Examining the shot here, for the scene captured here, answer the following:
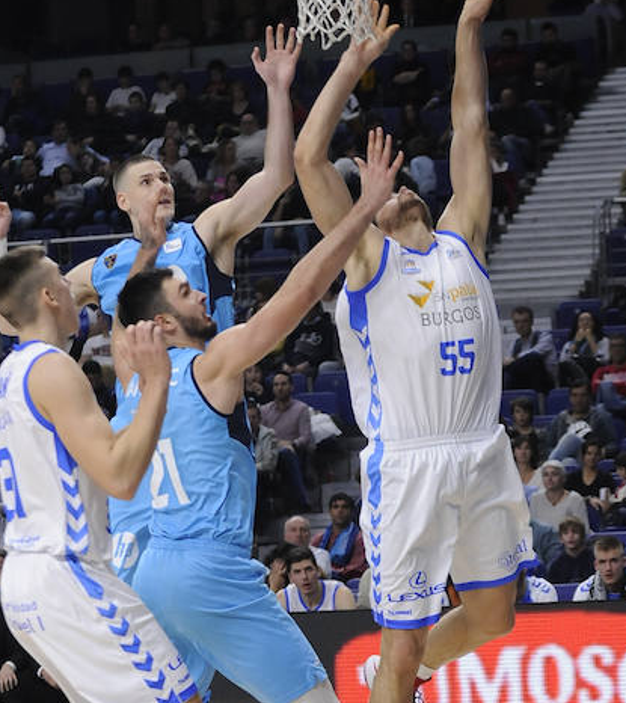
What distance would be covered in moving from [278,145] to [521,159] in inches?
574

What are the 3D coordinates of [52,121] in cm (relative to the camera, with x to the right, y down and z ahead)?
(-317, -280, 2492)

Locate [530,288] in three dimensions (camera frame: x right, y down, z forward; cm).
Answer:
(211, -61, 1968)

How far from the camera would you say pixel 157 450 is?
6.03 m

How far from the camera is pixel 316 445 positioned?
55.5 ft

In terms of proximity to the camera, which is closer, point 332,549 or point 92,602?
point 92,602

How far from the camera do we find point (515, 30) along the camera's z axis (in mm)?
23767

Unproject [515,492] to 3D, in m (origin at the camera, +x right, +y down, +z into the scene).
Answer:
(0.69, 0.49, 6.96)

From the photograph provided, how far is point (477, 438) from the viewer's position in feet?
22.7

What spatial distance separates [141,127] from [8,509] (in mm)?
18331

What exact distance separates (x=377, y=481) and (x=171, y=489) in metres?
1.15

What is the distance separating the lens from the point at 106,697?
17.5 feet

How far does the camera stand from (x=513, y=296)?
19549 millimetres

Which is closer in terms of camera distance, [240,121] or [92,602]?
[92,602]

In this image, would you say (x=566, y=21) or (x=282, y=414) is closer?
(x=282, y=414)

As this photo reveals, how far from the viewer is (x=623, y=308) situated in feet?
57.9

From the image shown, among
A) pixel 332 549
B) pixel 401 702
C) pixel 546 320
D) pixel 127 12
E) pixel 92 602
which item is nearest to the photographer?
pixel 92 602

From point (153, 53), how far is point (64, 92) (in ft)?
4.59

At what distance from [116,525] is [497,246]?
14.4 metres

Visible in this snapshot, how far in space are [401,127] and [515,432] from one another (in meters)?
6.54

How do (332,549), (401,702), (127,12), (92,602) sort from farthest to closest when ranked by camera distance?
(127,12) → (332,549) → (401,702) → (92,602)

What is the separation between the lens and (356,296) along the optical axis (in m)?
6.96

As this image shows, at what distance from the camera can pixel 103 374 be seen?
1575 cm
